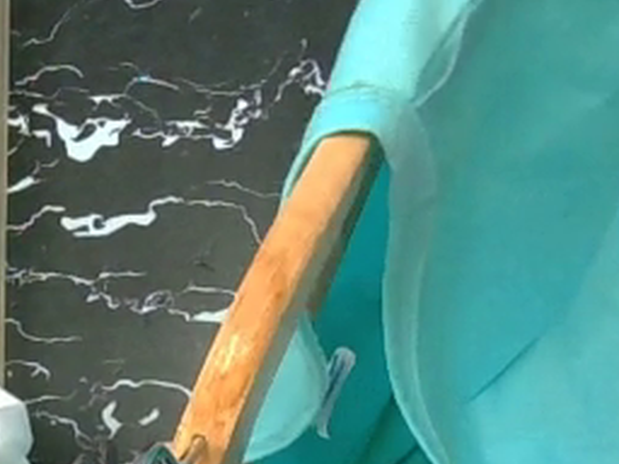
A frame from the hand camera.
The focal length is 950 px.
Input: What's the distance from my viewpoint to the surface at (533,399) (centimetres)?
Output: 43.2
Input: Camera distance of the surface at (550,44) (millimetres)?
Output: 315
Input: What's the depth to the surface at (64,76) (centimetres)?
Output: 54.7
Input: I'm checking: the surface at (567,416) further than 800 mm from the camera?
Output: No
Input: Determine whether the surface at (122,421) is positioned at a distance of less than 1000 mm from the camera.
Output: Yes
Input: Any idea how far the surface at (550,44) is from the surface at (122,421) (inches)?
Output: 10.7
